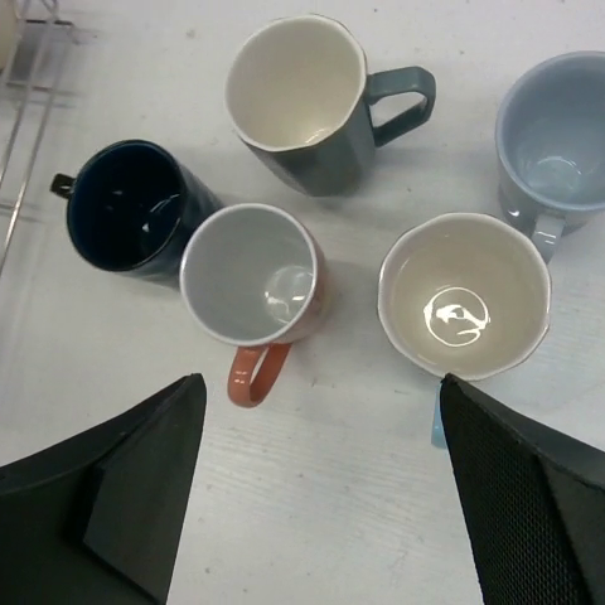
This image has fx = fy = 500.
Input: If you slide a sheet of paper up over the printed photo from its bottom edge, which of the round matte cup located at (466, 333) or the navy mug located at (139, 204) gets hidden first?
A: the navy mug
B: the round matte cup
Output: B: the round matte cup
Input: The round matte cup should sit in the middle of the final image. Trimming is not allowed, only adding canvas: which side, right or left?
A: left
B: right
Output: B: right
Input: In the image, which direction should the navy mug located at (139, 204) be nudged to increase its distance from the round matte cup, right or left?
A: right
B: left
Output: B: left
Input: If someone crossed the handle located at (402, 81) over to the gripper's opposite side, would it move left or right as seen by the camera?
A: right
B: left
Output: B: left
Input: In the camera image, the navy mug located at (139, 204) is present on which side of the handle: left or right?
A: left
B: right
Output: A: left
